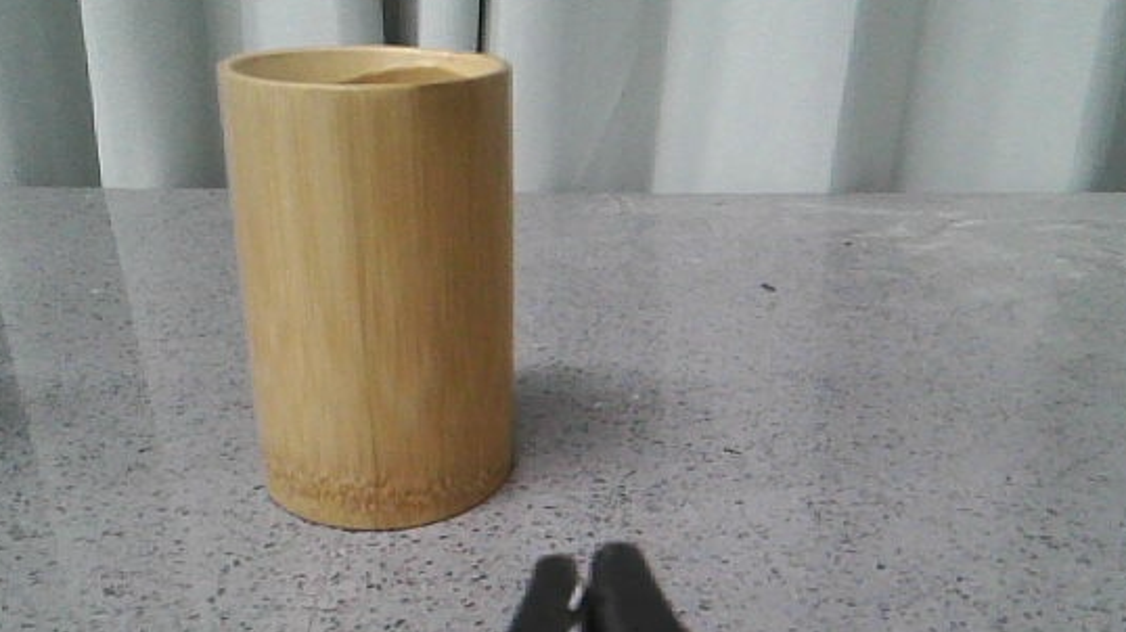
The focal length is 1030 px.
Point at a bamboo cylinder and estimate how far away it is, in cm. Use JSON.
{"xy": [367, 283], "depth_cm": 27.0}
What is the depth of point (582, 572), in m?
0.267
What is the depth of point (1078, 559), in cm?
29.7
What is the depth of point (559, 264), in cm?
54.1
